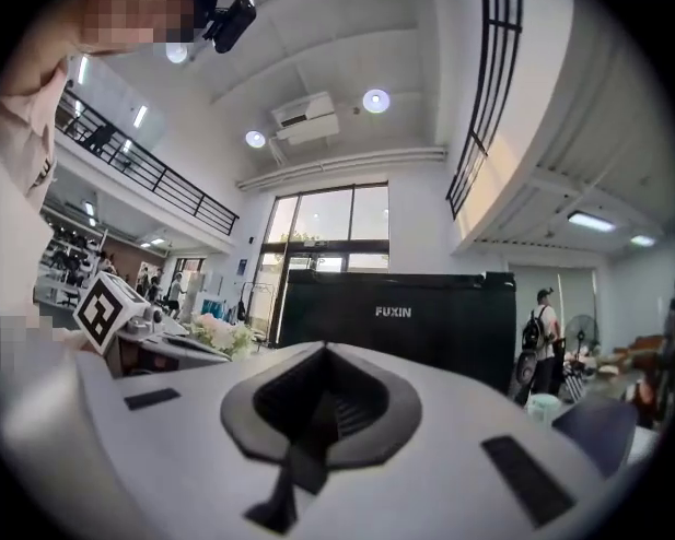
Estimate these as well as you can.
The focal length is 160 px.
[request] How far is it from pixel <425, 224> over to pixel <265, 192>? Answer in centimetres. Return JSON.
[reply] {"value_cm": 477.8}
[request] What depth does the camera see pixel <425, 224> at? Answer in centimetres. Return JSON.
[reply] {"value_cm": 314.6}
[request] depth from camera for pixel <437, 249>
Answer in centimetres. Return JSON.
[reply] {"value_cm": 294.8}
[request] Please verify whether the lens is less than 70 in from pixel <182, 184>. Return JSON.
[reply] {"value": false}
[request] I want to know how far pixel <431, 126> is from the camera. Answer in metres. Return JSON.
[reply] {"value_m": 2.791}
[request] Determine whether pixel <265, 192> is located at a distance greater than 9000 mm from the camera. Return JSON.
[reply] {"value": false}
